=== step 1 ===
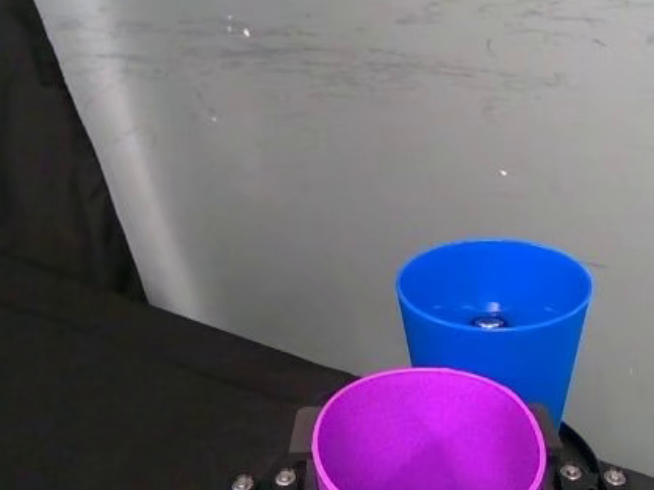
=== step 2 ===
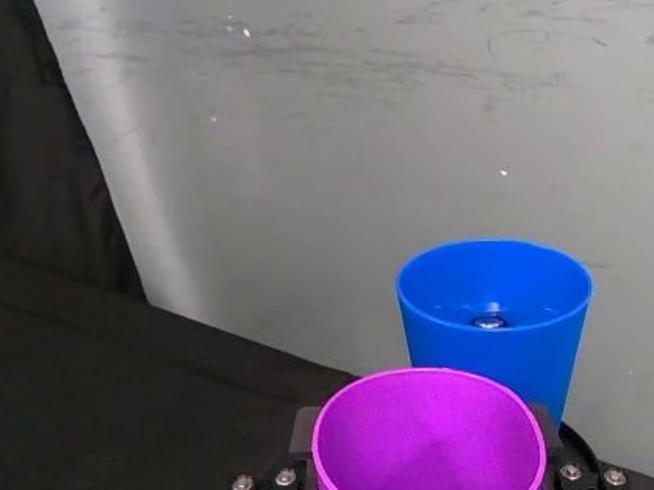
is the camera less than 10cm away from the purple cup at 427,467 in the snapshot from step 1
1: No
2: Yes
1
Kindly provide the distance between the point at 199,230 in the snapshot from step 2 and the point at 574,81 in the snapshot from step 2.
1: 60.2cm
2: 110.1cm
1
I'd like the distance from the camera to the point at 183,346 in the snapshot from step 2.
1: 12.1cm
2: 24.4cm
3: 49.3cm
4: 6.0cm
3
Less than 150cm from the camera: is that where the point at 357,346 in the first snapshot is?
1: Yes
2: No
1
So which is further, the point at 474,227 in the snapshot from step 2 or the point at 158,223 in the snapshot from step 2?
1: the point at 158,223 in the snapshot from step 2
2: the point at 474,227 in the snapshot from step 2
1
